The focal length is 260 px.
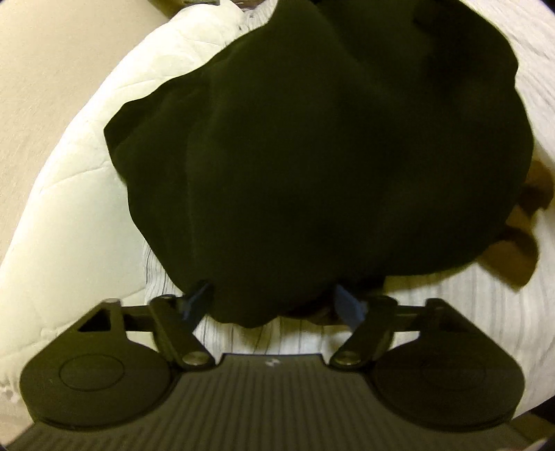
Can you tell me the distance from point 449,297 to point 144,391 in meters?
0.192

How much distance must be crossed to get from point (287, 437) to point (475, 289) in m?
0.182

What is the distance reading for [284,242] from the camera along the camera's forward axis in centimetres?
14.0

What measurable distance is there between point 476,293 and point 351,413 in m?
0.168

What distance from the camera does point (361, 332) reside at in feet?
0.235

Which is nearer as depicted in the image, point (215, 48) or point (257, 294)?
point (257, 294)

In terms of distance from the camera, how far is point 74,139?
0.271m

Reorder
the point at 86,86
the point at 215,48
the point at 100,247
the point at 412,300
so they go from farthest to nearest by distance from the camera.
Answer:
the point at 215,48
the point at 86,86
the point at 100,247
the point at 412,300

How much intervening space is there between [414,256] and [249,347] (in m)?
0.146

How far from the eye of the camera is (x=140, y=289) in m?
0.246

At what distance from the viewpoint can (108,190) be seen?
25.9cm

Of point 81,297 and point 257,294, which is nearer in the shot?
point 257,294

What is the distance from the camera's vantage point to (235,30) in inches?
26.16

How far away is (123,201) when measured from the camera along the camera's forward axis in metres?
0.265

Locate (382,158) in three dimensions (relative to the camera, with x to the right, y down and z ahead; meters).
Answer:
(0.057, -0.035, 0.128)

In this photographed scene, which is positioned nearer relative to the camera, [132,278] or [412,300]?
[412,300]

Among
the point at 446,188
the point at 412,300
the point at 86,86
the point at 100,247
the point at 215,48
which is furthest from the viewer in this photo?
the point at 215,48

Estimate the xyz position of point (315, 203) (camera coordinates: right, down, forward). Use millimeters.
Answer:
(21, -10, 136)

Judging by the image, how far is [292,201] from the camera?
0.453 ft

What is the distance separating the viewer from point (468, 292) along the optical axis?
0.481 feet

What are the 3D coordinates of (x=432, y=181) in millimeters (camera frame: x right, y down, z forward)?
(86, -22, 123)

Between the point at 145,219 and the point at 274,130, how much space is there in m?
0.138

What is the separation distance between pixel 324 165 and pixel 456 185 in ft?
0.258
